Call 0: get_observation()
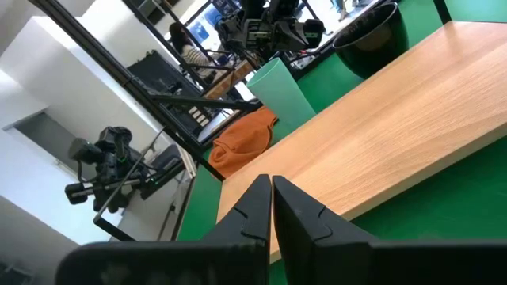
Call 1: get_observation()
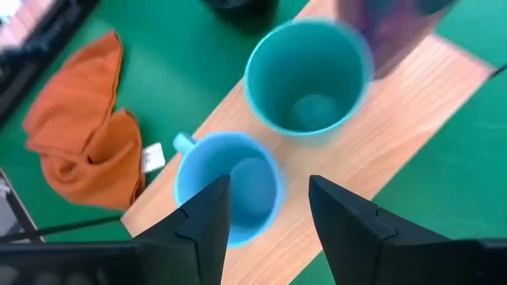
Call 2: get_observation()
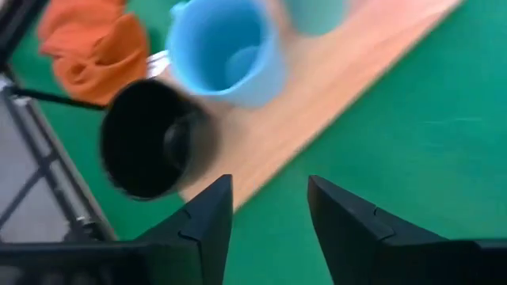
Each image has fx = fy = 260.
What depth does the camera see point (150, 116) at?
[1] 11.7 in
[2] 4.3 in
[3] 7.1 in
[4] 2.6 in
[1] 11.7 in
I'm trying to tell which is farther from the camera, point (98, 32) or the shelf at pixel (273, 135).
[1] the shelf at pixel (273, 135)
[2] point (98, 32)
[2] point (98, 32)
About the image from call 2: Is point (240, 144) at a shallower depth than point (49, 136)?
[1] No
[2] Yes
[2] Yes
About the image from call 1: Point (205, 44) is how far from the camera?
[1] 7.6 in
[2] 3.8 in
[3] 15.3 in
[3] 15.3 in
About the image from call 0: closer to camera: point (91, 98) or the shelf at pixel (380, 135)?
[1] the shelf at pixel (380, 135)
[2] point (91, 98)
[1] the shelf at pixel (380, 135)
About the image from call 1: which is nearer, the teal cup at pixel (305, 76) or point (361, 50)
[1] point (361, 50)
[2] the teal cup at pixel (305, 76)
[1] point (361, 50)
